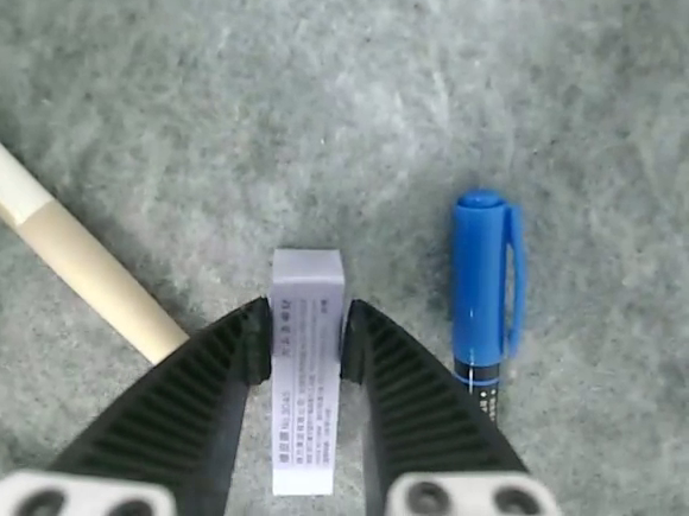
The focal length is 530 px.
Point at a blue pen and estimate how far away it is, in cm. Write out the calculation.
Position in the image: (485, 291)
Edges: (452, 303), (524, 304)
Span in the image = √((524 − 452)² + (304 − 303)²) = 72 px
Actual span ≈ 1.7 cm
Distance = focal length × actual span / span in the image = 530 × 1.7 / 72 = 12.5 cm
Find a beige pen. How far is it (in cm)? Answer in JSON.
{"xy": [61, 255], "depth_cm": 11.9}
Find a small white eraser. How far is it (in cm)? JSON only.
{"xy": [309, 397], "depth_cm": 12.5}
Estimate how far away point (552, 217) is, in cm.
12.9
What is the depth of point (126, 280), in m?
0.124
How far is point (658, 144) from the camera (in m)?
0.126
